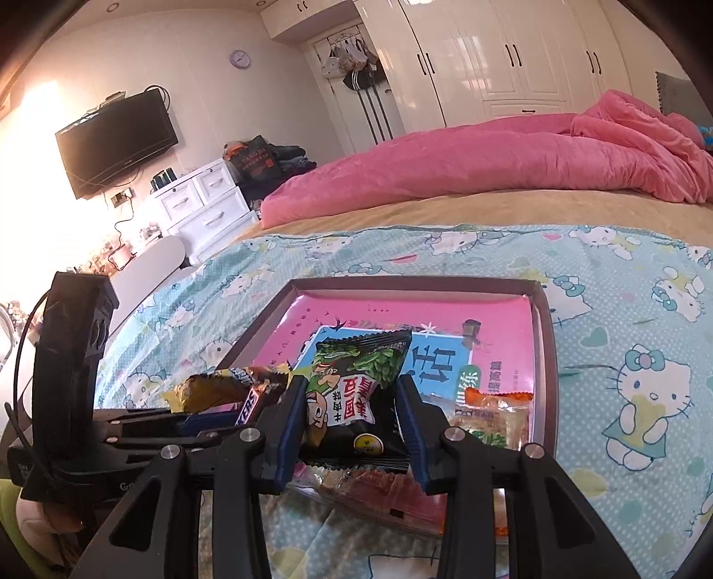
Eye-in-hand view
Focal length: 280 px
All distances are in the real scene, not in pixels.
A straight line from the spot at x=156, y=319 to the spot at x=402, y=468 would be 57cm long.
Looking through the camera, the spot at x=534, y=393 is about 17cm away.
The spot at x=156, y=319 sits 47cm from the camera.
